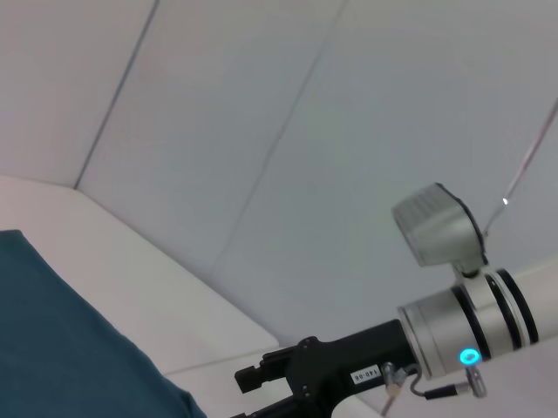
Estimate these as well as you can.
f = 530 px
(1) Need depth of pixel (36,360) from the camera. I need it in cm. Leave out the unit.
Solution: 52.2
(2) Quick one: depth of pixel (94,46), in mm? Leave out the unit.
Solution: 1033
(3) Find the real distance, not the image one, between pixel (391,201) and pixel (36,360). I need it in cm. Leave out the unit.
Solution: 55.9
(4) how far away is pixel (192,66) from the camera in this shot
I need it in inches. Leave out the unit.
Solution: 41.5
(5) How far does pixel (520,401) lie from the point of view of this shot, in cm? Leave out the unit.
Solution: 74.7
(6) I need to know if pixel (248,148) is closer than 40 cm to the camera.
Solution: nope
